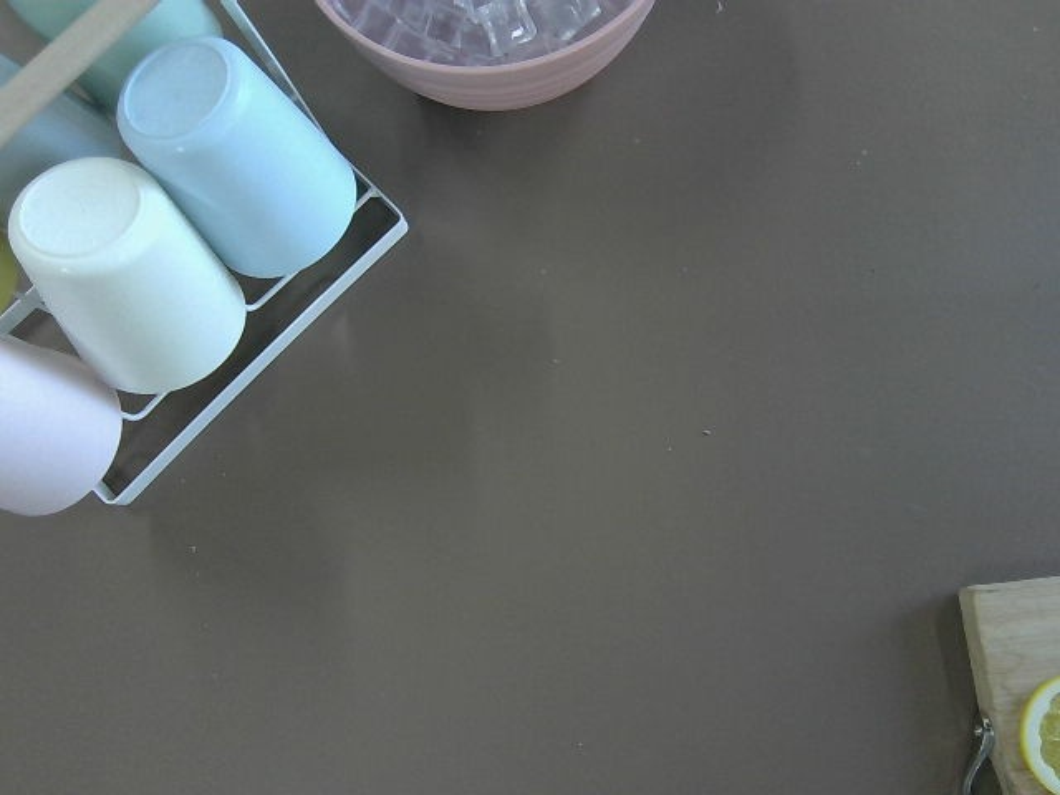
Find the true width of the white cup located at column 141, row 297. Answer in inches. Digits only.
2.5
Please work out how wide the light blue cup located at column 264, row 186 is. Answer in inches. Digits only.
2.4
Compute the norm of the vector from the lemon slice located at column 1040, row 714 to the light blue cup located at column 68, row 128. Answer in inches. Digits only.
20.5
